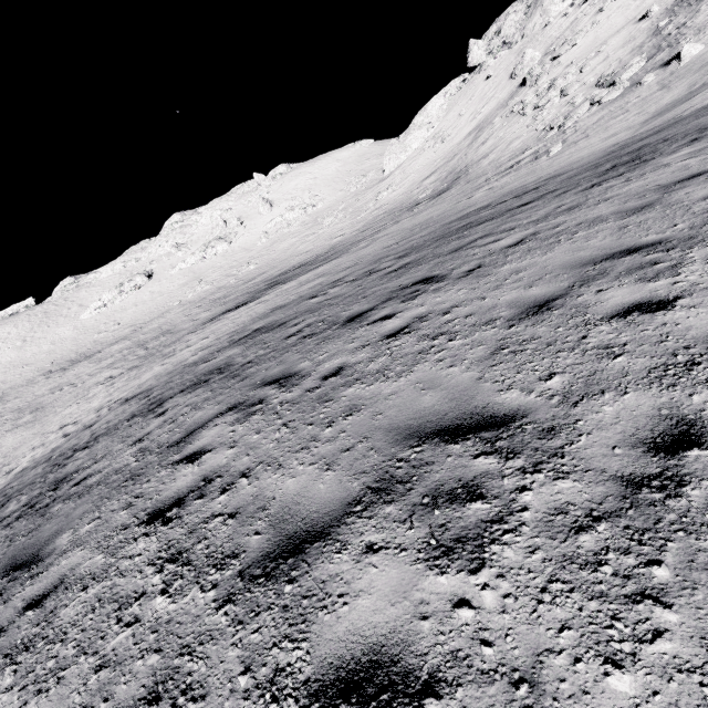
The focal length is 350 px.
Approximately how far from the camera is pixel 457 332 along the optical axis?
5.04 m

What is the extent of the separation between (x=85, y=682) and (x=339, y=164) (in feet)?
241

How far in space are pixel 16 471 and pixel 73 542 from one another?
60.7 ft

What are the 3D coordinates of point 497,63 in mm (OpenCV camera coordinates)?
(18198, -36888, 44969)

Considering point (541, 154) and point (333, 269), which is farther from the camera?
point (541, 154)

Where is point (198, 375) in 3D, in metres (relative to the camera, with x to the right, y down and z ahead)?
(-4.60, 0.64, 10.48)

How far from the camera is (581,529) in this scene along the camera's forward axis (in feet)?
6.55

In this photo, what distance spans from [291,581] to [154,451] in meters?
4.90

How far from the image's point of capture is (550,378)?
3.27m

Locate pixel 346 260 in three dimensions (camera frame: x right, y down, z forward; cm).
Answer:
(-41, -538, 2039)

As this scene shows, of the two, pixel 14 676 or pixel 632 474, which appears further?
pixel 14 676

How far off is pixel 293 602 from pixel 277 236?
58.3 m

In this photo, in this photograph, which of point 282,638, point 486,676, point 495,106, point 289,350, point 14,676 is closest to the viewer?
point 486,676

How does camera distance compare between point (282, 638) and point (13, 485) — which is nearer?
point (282, 638)

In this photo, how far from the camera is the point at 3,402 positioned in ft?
132

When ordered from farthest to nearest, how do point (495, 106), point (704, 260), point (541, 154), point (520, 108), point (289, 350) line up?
1. point (495, 106)
2. point (520, 108)
3. point (541, 154)
4. point (289, 350)
5. point (704, 260)

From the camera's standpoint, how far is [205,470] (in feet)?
14.9

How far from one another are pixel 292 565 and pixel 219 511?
1370 millimetres

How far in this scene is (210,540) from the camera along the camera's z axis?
325cm

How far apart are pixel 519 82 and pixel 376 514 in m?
48.3

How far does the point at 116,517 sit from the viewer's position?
14.8 feet

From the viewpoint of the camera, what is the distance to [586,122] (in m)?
21.2

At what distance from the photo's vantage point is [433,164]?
41438 mm
